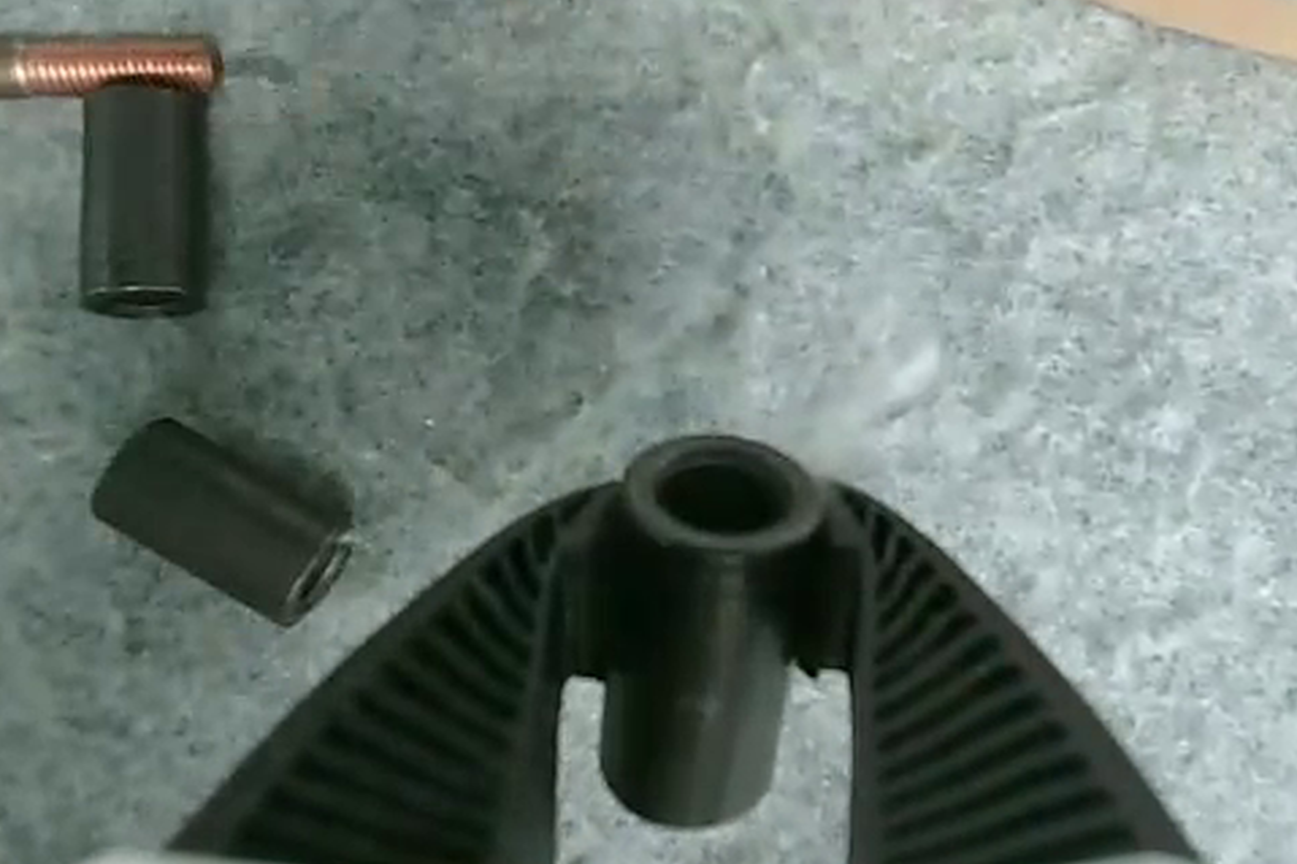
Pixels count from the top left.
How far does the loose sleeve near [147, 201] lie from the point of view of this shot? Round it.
8 inches
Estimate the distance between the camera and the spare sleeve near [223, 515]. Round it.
7 inches
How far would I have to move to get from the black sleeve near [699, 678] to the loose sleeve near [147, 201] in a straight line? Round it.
5 inches
